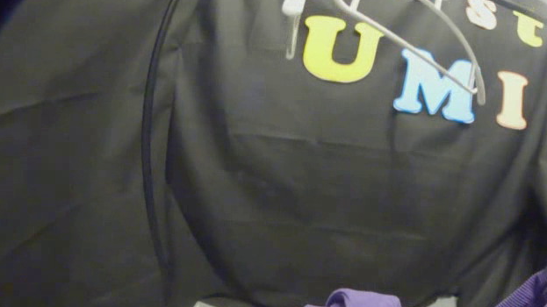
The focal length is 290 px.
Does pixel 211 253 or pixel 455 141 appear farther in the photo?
pixel 211 253

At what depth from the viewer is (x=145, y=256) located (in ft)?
3.013

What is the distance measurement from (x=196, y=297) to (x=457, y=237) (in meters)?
1.235

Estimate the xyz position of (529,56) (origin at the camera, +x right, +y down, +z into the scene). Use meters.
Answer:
(1.129, -0.597, 0.833)

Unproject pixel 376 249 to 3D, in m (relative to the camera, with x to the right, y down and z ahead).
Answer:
(0.397, 0.441, 1.002)

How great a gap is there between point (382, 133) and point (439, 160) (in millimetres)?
267

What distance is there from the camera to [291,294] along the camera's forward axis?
1.062 m

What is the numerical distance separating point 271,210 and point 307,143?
12.70 inches

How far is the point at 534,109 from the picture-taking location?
2.794 feet

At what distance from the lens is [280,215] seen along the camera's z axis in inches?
41.50

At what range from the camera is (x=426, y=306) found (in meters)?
1.058

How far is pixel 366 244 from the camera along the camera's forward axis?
3.299 ft

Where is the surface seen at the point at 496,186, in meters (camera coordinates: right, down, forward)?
(0.980, 0.150, 0.943)

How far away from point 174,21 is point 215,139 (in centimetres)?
58.3

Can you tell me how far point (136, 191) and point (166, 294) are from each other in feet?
1.549

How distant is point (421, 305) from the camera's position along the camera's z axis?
1.041 meters

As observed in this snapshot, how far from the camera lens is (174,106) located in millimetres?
1059

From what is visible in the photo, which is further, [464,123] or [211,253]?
[211,253]

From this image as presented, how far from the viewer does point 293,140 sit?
1.045 m

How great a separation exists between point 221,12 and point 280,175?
2.647 feet
